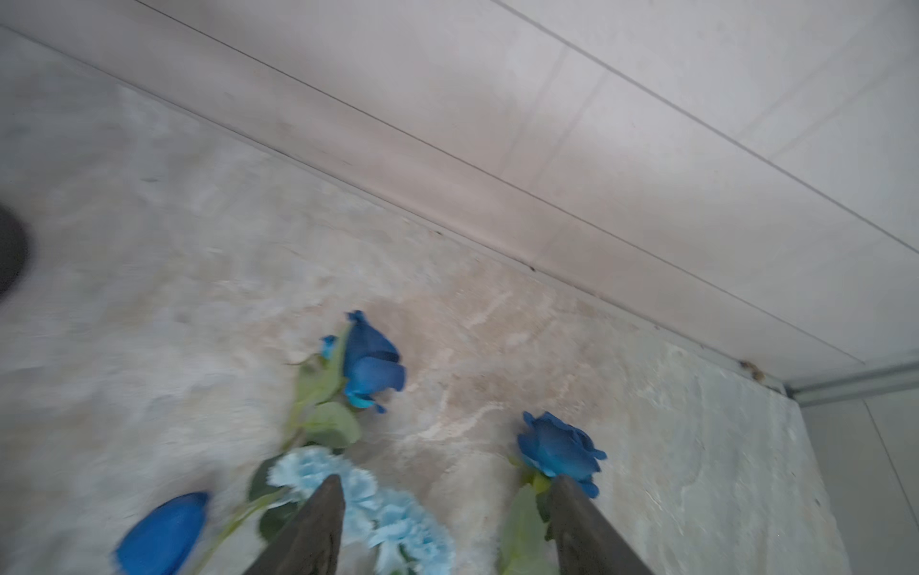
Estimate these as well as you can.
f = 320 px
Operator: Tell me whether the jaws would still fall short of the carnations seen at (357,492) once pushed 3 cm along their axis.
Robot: yes
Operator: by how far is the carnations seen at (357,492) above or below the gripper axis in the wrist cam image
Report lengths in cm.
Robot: down by 11.2 cm
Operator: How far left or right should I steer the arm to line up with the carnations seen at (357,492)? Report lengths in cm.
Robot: left by 6.1 cm
